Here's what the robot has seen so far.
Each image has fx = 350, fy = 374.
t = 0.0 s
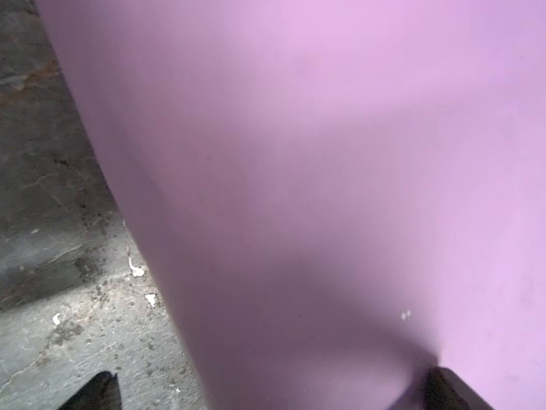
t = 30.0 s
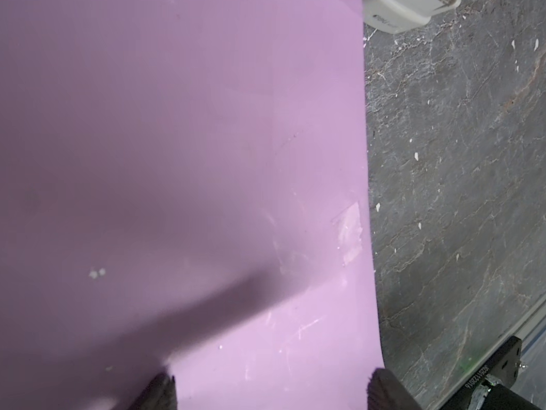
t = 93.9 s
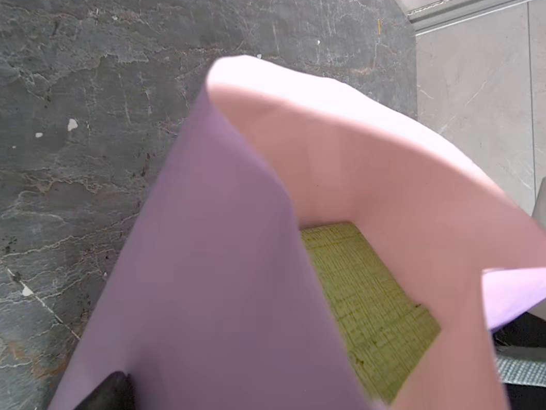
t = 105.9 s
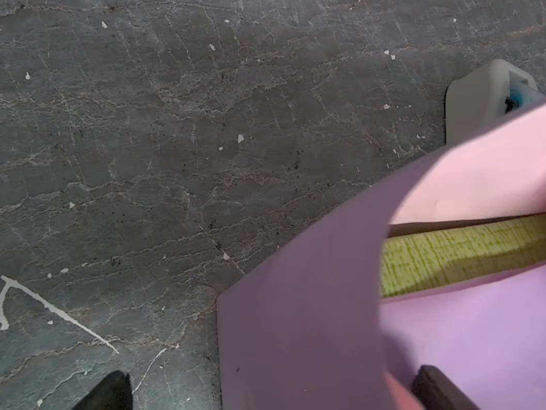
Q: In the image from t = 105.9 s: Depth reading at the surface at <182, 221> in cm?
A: It's roughly 21.8 cm from the lens.
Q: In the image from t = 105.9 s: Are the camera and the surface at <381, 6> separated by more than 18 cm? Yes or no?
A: yes
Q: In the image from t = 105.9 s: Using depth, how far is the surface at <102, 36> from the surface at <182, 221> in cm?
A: The distance is about 12.8 cm.
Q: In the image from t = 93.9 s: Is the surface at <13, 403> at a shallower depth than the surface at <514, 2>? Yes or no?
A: yes
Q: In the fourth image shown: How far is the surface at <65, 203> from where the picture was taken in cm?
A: 19.8 cm, roughly.
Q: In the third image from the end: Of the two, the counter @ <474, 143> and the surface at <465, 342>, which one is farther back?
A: The surface at <465, 342> is the farther one.
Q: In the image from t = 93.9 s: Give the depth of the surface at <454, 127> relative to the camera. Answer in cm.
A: Maybe 67.5 cm.
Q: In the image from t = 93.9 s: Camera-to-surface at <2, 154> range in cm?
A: Somewhere near 15.4 cm.
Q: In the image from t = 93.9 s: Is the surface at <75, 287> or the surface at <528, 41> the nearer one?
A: It looks like the surface at <75, 287> is nearer.
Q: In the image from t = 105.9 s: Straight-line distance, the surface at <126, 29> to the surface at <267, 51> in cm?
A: That's roughly 10.2 cm.
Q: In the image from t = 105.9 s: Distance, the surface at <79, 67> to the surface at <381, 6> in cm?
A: About 26.9 cm.
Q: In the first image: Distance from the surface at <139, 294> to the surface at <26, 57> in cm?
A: Around 7.9 cm.
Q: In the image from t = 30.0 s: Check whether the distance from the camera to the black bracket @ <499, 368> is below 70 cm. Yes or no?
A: yes
